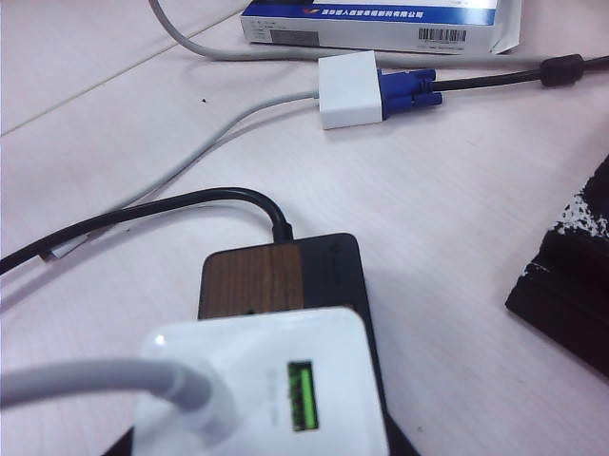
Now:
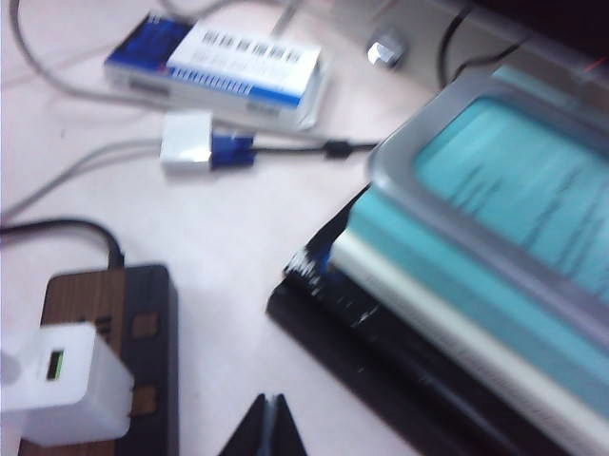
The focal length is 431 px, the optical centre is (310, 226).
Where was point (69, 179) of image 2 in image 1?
[216, 147]
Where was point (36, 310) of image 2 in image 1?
[192, 303]
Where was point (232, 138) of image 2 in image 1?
[408, 74]
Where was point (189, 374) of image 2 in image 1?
[401, 397]
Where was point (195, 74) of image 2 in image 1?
[349, 9]
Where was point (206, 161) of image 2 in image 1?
[377, 106]
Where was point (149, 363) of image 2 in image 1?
hidden
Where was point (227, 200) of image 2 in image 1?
[411, 153]
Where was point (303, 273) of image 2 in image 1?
[593, 232]
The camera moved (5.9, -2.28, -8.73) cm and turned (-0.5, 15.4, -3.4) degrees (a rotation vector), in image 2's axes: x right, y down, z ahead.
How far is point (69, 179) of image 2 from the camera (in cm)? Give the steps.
Match in image 1: (216, 147)
Lens distortion: small
With the camera's turn undone = (216, 147) rotated by (0.5, -15.4, 3.4) degrees = (89, 125)
Disparity in y = 125 - 179 = -54 px
Pixels from centre = 125 - 226 = -101 px
Depth = (focal length · move down - pixels from centre · move ahead) / disparity = (431 · (-2.28) - (-101) · (-8.73)) / (-54) = (-982.68 - 881.73) / (-54) = -1864.41 / (-54) = 34.5 cm
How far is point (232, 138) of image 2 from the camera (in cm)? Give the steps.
Match in image 1: (408, 74)
Lens distortion: small
With the camera's turn undone = (408, 74) rotated by (0.5, -15.4, 3.4) degrees = (299, 76)
Disparity in x = 299 - 232 = 67 px
Pixels from centre = 299 - 310 = -11 px
Depth = (focal length · move right - pixels from centre · move ahead) / disparity = (431 · 5.9 - (-11) · (-8.73)) / 67 = (2542.9 - 96.03) / 67 = 2446.87 / 67 = 36.5 cm
